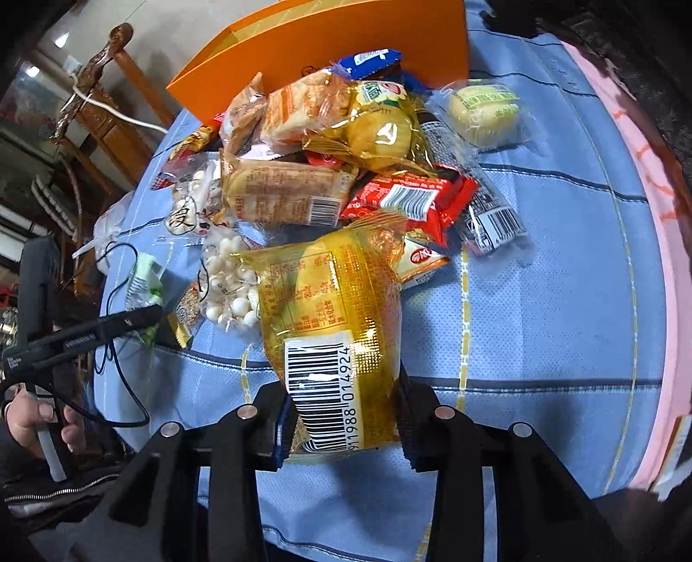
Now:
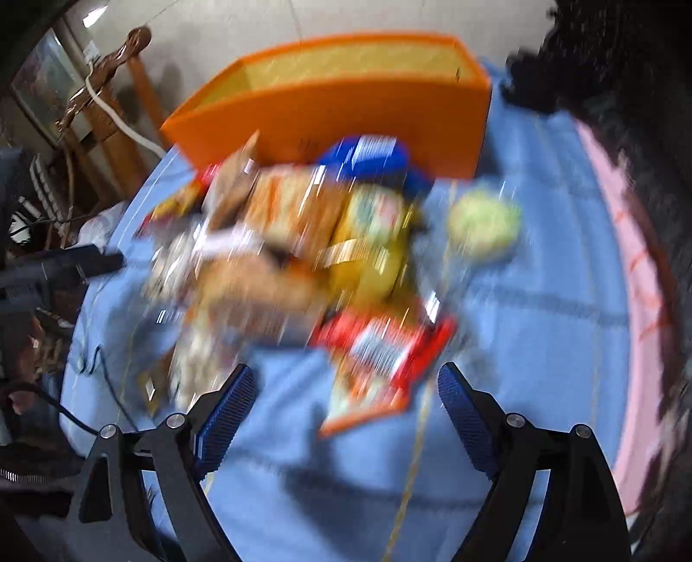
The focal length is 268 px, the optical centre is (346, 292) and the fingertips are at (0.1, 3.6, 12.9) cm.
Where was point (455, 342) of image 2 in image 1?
[480, 200]
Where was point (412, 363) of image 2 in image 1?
[442, 212]
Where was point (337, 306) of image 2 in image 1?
[360, 175]
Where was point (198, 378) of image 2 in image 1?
[229, 276]
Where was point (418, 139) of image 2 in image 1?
[408, 50]
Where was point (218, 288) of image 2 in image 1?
[243, 178]
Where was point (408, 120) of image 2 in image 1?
[394, 36]
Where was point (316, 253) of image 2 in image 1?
[333, 128]
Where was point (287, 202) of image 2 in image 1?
[300, 95]
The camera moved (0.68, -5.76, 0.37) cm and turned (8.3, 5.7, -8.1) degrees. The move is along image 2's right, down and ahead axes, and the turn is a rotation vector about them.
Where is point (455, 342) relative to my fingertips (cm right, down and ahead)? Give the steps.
In image 1: (480, 200)
Lens distortion: too large to triangulate
Estimated depth ≈ 16.1 cm
Right of the camera ≈ 7.0 cm
Down from the camera ≈ 3.2 cm
Offset = (right, down, depth) − fingertips = (7.0, 3.2, 16.1) − (0.1, 3.6, 12.9) = (6.9, -0.4, 3.2) cm
Would closing now pinch that exact spot? no
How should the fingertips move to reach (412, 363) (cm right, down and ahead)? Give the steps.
In image 1: (442, 212)
Lens distortion: too large to triangulate
Estimated depth ≈ 14.3 cm
Right of the camera ≈ 3.7 cm
Down from the camera ≈ 3.9 cm
Offset = (right, down, depth) − fingertips = (3.7, 3.9, 14.3) − (0.1, 3.6, 12.9) = (3.6, 0.3, 1.4) cm
Would closing now pinch that exact spot? maybe
